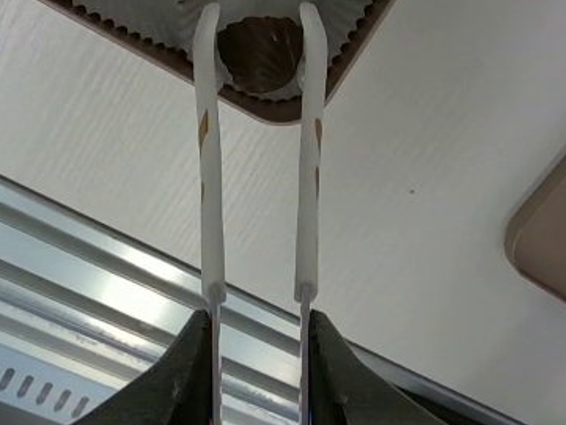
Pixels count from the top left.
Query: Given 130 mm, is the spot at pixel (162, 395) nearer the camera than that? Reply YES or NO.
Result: YES
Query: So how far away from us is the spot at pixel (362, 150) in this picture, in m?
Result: 0.297 m
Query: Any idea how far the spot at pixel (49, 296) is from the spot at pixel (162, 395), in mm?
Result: 247 mm
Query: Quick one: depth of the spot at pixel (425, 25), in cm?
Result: 27.4 cm
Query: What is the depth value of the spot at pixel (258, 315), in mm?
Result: 333 mm
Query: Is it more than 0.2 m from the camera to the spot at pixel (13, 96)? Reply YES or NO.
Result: YES
